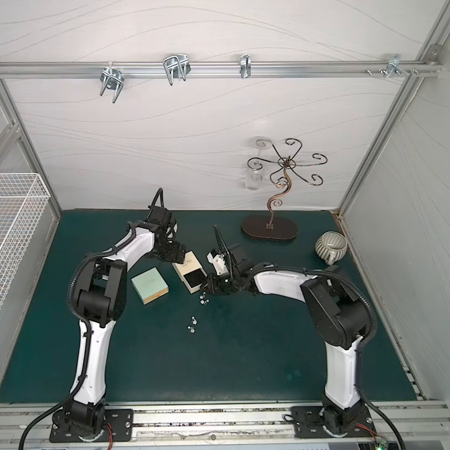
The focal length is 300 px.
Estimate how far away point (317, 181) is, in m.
0.88
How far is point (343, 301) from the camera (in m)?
0.57
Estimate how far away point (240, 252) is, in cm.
81.8
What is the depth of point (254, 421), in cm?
76.9
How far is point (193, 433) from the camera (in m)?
0.74
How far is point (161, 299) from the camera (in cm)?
97.7
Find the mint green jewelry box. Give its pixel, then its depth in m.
(150, 284), 0.977 m
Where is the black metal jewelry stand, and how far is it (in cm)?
(269, 227), 116.9 cm
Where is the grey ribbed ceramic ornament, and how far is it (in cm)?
(331, 245), 111.1 cm
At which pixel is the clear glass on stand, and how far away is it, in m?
(254, 172), 1.054 m
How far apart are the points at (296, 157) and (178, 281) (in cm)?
56.5
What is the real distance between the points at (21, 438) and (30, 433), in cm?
2.6
